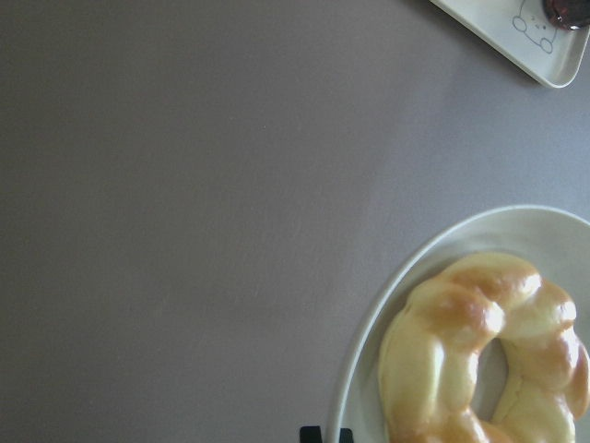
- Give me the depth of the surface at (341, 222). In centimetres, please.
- Approximately 34.4 centimetres.
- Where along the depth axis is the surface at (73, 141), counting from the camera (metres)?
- Approximately 0.262 metres.
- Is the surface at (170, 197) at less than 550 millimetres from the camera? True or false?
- True.
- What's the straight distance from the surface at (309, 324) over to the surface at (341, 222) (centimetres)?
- Approximately 8.5 centimetres.
